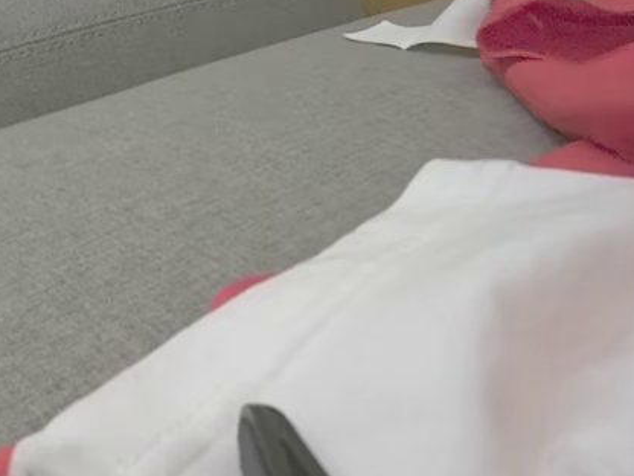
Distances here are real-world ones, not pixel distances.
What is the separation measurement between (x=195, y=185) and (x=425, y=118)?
0.086 m

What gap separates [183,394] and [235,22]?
15.90 inches

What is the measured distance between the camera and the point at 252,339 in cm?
12.4

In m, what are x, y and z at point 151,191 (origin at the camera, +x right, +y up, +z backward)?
(-0.043, 0.013, -0.201)

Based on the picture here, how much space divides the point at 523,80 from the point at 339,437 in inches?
7.36

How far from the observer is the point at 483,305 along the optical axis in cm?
13.2

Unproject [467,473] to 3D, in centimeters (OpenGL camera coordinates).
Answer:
(2.1, -3.3, -11.0)

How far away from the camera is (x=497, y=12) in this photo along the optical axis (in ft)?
0.940

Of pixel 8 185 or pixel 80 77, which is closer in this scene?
pixel 8 185

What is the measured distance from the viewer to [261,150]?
22.7 cm

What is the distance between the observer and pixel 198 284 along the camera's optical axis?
6.71 inches

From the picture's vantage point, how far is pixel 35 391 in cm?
13.4

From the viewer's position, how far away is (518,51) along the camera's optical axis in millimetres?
281

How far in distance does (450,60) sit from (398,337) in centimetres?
20.1

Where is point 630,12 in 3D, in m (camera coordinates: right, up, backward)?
(0.094, 0.068, -0.284)

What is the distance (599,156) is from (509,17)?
61 mm

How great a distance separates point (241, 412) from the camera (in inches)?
3.99

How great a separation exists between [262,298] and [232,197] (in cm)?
7.3

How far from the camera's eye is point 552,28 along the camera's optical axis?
284 millimetres
